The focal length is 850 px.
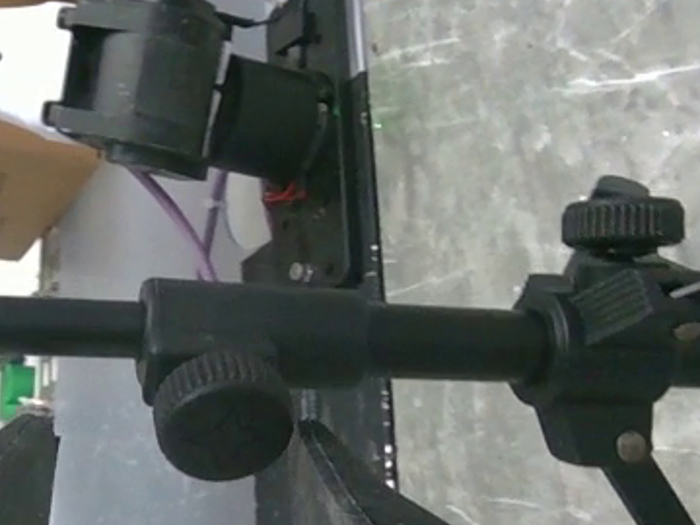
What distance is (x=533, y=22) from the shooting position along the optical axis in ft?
1.263

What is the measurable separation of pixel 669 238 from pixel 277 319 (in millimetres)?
75

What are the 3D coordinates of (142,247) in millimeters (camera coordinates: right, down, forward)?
(-173, -12, 687)

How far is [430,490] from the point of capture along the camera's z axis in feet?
1.263

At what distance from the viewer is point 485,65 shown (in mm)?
406

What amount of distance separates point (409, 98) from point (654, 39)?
0.443ft

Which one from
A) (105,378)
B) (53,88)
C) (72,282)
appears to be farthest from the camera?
(72,282)

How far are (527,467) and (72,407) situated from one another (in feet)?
1.781

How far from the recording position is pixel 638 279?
161mm

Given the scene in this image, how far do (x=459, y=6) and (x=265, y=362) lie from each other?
33.0 centimetres

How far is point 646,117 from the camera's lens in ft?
1.093

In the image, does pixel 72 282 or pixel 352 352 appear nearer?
pixel 352 352

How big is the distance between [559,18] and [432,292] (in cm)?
12.7

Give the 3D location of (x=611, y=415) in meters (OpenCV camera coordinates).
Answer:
(0.048, 0.029, 0.167)

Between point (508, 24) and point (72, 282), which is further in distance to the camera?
point (72, 282)

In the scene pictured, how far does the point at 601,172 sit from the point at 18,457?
0.278 m

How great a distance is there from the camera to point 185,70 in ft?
1.322

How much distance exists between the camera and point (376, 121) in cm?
46.4

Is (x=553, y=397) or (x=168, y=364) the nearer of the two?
(x=168, y=364)

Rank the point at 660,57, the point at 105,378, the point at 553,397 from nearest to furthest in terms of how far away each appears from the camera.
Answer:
the point at 553,397, the point at 660,57, the point at 105,378

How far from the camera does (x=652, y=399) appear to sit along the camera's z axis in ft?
0.547

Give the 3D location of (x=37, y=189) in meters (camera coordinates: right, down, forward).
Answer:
(-0.315, -0.075, 0.820)

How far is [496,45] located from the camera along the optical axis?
40.1 cm
